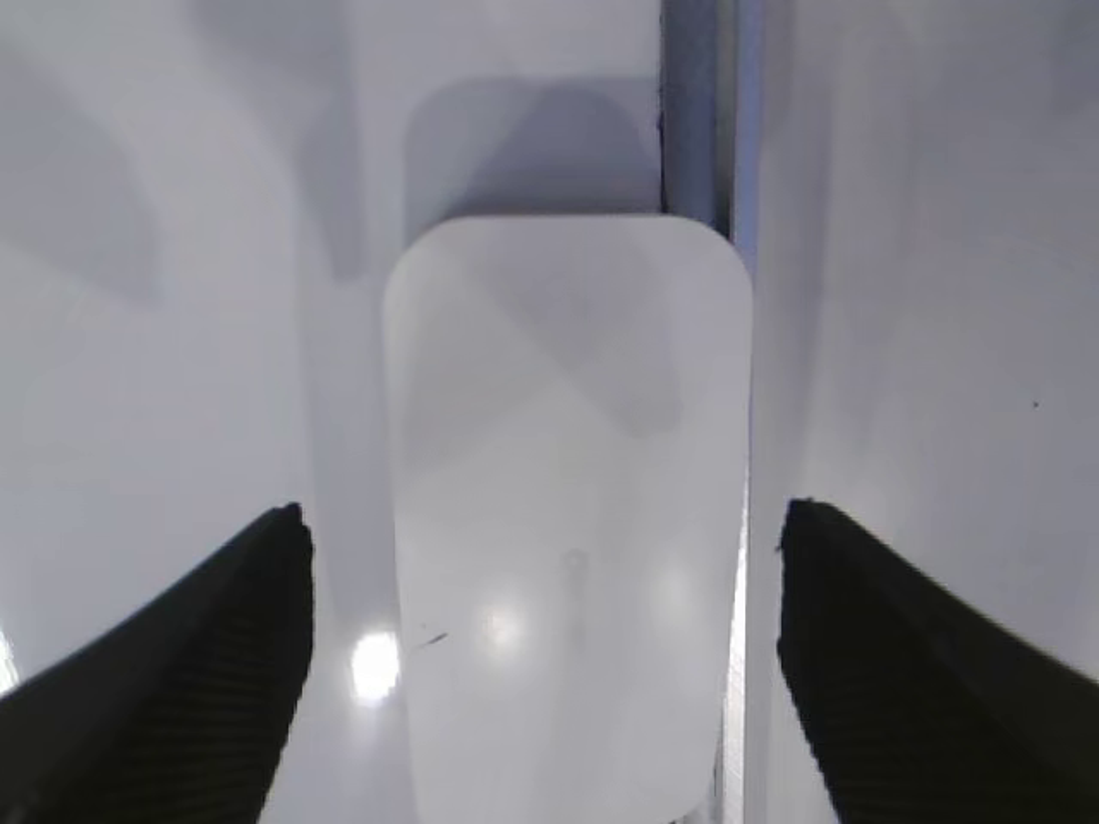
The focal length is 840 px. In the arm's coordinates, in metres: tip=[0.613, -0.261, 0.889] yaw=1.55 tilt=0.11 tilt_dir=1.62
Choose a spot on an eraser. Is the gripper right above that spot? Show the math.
Eraser: pixel (567, 514)
Where the gripper would land: (526, 466)
Offset right in the image ≈ 0.007 m
Offset up in the image ≈ -0.010 m
Image right, in the arm's axes = (cos(yaw), sin(yaw)) = (cos(1.55), sin(1.55)) = (0.021, 1.000)
Image up, in the arm's axes = (-sin(yaw), cos(yaw)) = (-1.000, 0.021)
Move = offset right · image right + offset up · image up = 0.007 · (0.021, 1.000) + (-0.010) · (-1.000, 0.021) = (0.010, 0.007) m
New position = tip + move = (0.613, -0.261) + (0.010, 0.007) = (0.623, -0.254) m
Length of the move = √(0.010² + 0.007²) = 0.012 m
Lined up (within 0.02 m)? 0.012 < 0.02, so yes
